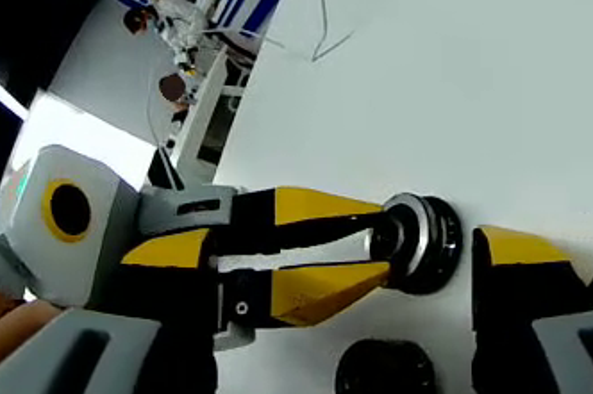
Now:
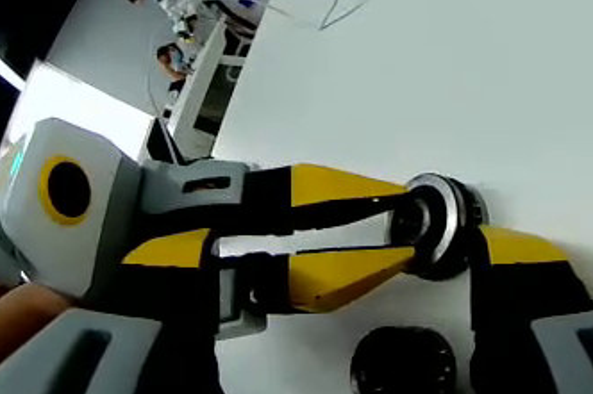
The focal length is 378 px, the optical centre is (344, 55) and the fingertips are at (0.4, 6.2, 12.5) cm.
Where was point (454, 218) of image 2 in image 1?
[426, 235]
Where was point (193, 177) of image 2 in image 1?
[187, 200]
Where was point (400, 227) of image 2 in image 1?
[379, 243]
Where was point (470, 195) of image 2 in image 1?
[444, 212]
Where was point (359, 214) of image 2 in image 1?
[340, 233]
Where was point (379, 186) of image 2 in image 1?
[357, 205]
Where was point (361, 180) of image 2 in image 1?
[340, 201]
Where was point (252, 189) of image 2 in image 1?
[239, 210]
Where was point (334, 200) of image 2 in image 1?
[316, 219]
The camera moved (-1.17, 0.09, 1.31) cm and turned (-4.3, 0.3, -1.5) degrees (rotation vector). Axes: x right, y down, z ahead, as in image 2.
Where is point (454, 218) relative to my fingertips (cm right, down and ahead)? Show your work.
Match in image 1: (426, 235)
Lens distortion: too large to triangulate
Depth ≈ 12.3 cm
Right of the camera ≈ 3.9 cm
Down from the camera ≈ 5.9 cm
Offset = (right, down, depth) − fingertips = (3.9, 5.9, 12.3) − (0.4, 6.2, 12.5) = (3.5, -0.3, -0.2) cm
Between the fingers? maybe
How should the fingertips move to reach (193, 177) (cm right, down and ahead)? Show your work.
Match in image 1: (187, 200)
Lens distortion: too large to triangulate
Depth ≈ 16.3 cm
Right of the camera ≈ -7.2 cm
Down from the camera ≈ 5.8 cm
Offset = (right, down, depth) − fingertips = (-7.2, 5.8, 16.3) − (0.4, 6.2, 12.5) = (-7.6, -0.4, 3.8) cm
Between the fingers? no
